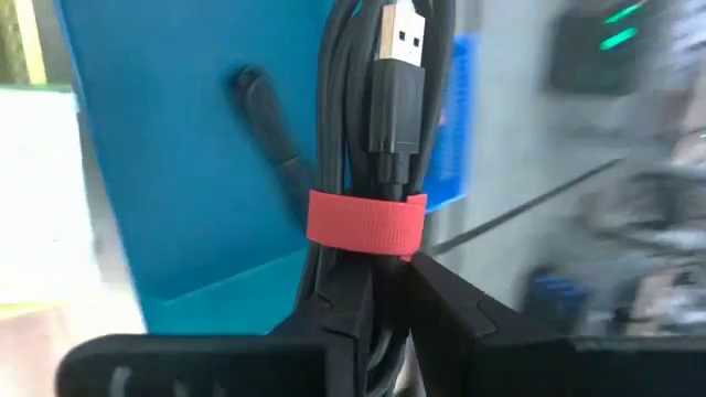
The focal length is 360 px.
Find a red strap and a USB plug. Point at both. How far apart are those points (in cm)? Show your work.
Red strap: at (364, 221), depth ≈ 8.4 cm
USB plug: at (399, 40), depth ≈ 8.3 cm
Gap in the image plane ≈ 4.3 cm
Depth gap = 8.4 − 8.3 = 0.1 cm
Total distance = √(gap in the image plane² + depth gap²) = √(4.3² + 0.1²) = 4.3 cm
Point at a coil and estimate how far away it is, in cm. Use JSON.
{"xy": [380, 280], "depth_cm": 9.0}
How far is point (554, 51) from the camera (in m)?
2.131
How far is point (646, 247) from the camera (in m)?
2.373
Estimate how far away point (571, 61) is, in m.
2.113
